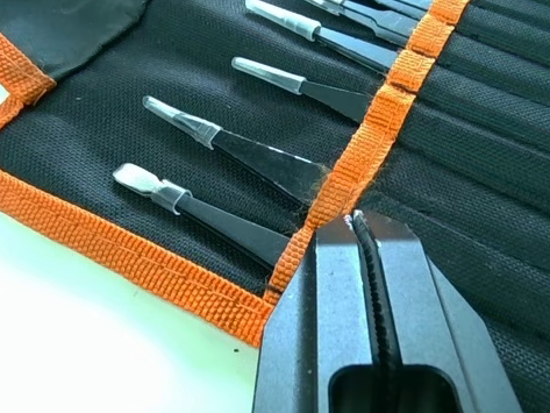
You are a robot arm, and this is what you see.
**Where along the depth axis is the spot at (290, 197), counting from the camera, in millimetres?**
112

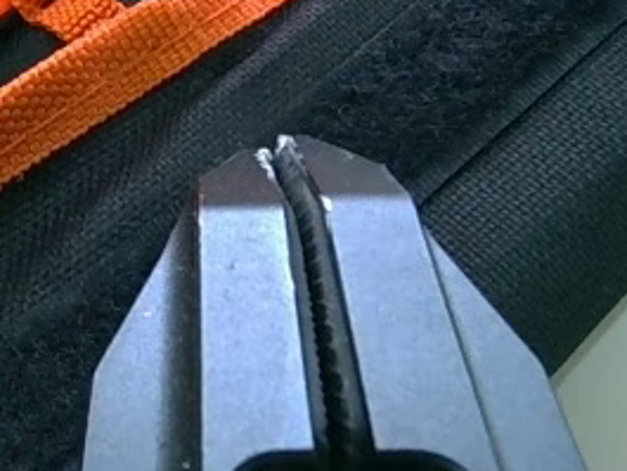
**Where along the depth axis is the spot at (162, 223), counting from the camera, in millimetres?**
99

